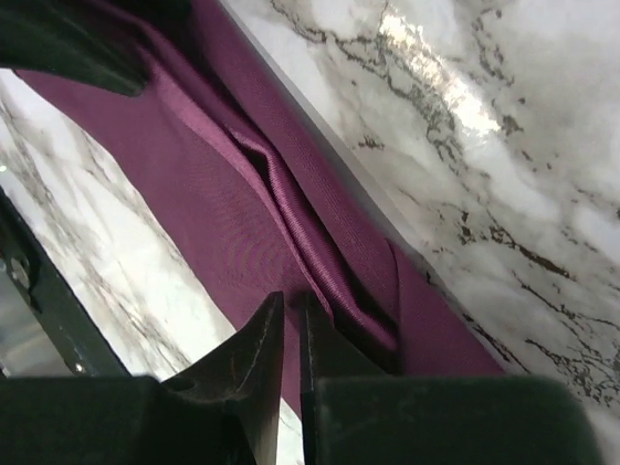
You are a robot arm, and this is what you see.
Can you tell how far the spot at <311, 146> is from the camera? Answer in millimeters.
127 mm

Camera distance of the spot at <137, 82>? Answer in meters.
0.127 m

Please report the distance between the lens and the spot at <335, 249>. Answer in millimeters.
130 mm

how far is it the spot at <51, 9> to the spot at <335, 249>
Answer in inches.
3.7 in

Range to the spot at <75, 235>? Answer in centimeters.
28.7 cm

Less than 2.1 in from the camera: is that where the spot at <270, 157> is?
Nope

